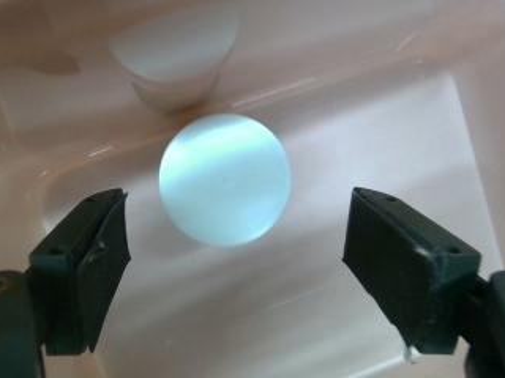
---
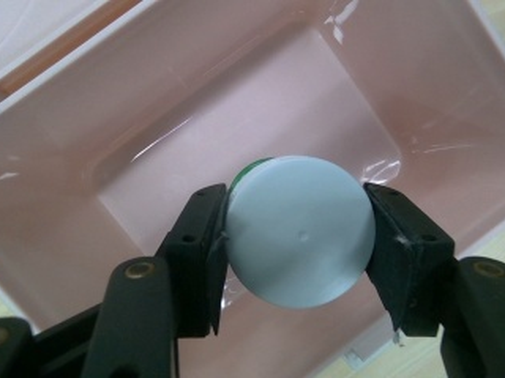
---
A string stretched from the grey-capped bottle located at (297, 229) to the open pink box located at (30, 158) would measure 152 millimetres.
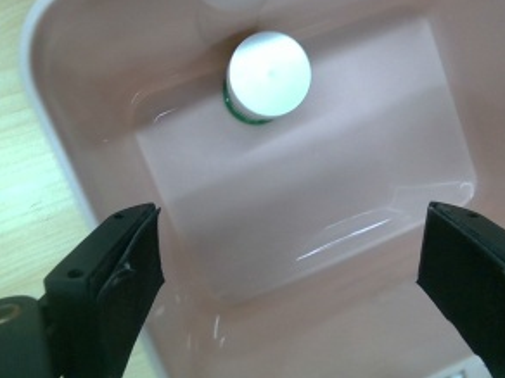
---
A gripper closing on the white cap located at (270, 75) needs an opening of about 41 millimetres.
